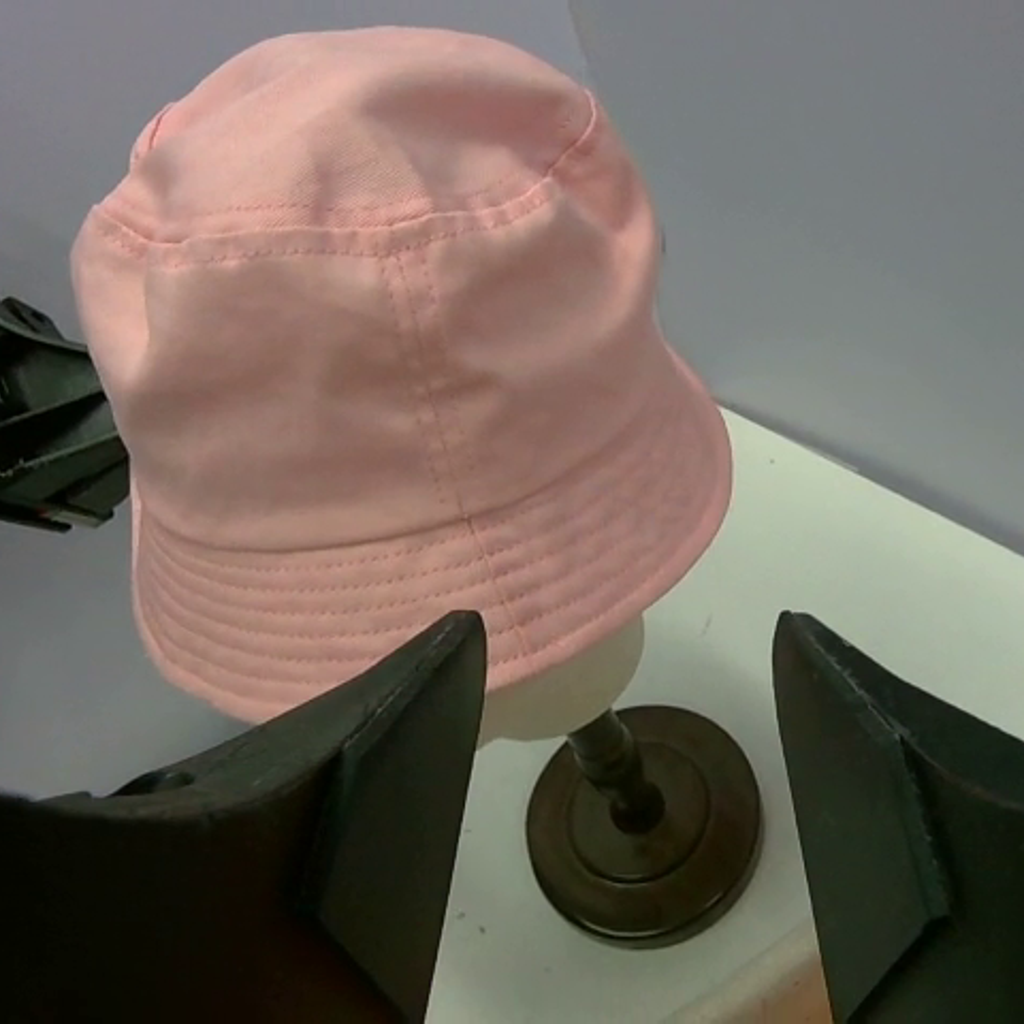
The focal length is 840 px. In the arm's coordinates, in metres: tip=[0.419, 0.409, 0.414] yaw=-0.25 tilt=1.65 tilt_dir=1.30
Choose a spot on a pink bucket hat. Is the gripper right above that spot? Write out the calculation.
Pink bucket hat: pixel (365, 272)
Where the gripper would land: (782, 991)
Error right in the picture: about -0.052 m
Error up in the picture: about 0.088 m
Picture right, in the arm's axes = (cos(yaw), sin(yaw)) = (cos(-0.25), sin(-0.25)) = (0.969, -0.247)
Picture up, in the arm's axes = (-sin(yaw), cos(yaw)) = (0.247, 0.969)
Move = error right * picture right + error up * picture up = -0.052 * (0.969, -0.247) + 0.088 * (0.247, 0.969) = (-0.029, 0.098) m
Target = tip + move = (0.419, 0.409) + (-0.029, 0.098) = (0.390, 0.507) m
Distance to move = sqrt((-0.029)^2 + 0.098^2) = 0.102 m
Lined up (within 0.02 m)? 0.102 >= 0.02, so no
